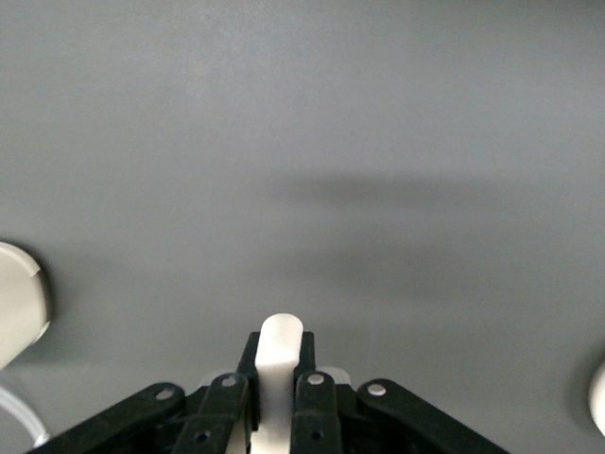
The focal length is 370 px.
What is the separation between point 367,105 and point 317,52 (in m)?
0.073

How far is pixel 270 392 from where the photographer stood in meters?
0.133

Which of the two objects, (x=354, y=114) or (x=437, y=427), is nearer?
(x=437, y=427)

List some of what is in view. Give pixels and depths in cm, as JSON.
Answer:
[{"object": "bun", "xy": [281, 342], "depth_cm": 14.2}]

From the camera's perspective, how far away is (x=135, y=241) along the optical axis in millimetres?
427

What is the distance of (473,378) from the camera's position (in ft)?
1.644

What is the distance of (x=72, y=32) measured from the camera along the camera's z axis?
354mm

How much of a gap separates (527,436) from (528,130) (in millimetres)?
447

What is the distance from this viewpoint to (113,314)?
1.504 feet

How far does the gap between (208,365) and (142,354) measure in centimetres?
8.7

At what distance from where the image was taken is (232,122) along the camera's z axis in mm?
385

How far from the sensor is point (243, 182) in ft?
1.331

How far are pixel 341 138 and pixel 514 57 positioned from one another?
0.628 feet

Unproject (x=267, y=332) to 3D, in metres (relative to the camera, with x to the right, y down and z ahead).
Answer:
(-0.016, 0.042, 0.153)

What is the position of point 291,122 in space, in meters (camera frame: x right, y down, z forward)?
(-0.015, -0.114, 0.386)

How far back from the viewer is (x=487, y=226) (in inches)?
16.83

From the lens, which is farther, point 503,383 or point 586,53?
point 503,383

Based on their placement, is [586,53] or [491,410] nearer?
[586,53]
